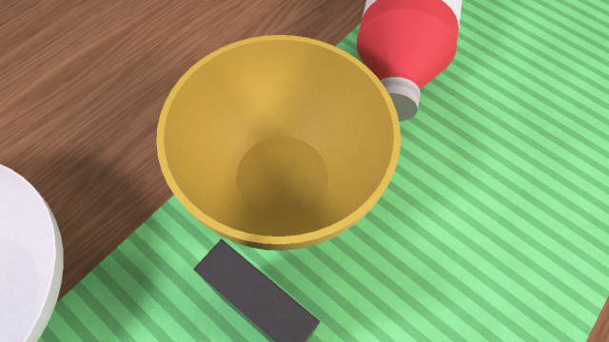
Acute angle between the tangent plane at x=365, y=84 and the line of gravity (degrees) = 4
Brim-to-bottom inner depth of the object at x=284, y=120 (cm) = 6
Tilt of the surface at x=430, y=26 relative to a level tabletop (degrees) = 37
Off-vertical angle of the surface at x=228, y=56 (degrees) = 3
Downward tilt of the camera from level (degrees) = 64
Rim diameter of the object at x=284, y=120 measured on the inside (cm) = 12
